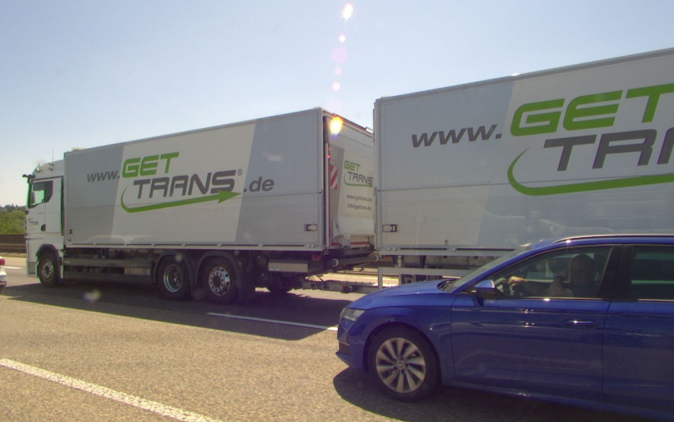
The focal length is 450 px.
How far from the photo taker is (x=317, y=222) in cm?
801

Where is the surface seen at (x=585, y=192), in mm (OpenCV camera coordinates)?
(3266, -235, 6066)

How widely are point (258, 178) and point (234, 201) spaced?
74 cm

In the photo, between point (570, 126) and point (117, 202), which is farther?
point (117, 202)

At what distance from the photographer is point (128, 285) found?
40.6 feet

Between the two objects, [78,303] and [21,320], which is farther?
[78,303]

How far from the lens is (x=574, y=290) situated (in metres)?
3.74

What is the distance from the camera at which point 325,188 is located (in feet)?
26.4

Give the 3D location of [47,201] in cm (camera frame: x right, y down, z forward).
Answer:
(-824, -26, 1232)

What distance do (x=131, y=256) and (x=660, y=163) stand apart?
1143 cm

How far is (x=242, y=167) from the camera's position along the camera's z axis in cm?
894

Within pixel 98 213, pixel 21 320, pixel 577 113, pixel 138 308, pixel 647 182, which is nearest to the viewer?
pixel 647 182

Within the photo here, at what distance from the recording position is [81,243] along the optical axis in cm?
1146

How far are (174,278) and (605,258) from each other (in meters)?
8.94

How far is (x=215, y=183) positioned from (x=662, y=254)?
25.4ft

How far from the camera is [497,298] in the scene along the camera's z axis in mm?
3515

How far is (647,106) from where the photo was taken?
5839mm

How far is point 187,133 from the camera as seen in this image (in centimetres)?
969

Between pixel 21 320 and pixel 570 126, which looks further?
pixel 21 320

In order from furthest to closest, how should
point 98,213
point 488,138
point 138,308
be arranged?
1. point 98,213
2. point 138,308
3. point 488,138

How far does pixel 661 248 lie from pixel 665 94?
338 centimetres

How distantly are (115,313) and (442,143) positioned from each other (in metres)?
6.56

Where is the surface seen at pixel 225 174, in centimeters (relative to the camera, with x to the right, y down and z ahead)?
(-230, -72, 914)
